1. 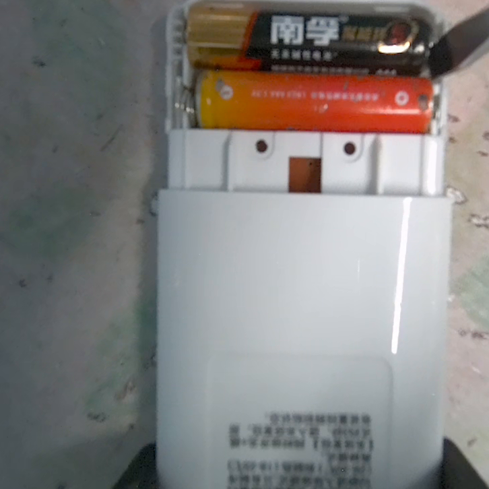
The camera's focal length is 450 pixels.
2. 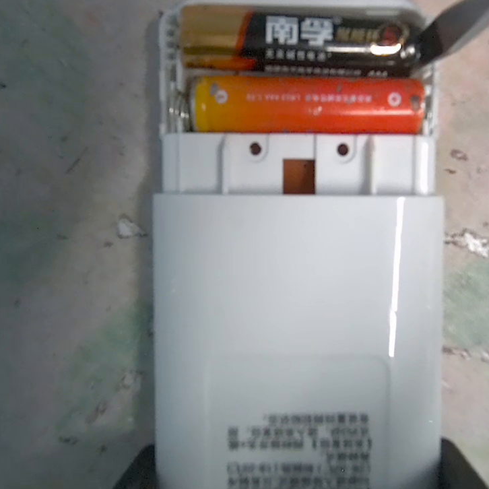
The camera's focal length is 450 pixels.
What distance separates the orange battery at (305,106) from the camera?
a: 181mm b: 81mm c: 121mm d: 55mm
b: 81mm
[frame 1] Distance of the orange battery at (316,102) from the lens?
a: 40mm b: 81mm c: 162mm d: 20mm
b: 81mm
